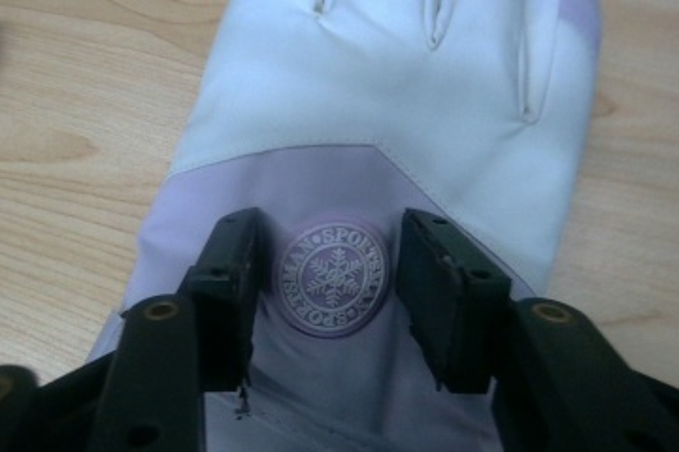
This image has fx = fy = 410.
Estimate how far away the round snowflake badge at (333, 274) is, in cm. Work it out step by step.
Physical span ≈ 2.7 cm
Edge pixels: (319, 336), (345, 222)
Span in the image = √((345 − 319)² + (336 − 222)²) = 117 px
Distance = focal length × physical span ÷ span in the image = 410 × 2.7 ÷ 117 = 9.5 cm
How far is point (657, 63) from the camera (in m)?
0.13
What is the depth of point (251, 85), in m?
0.12
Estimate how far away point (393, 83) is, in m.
0.11
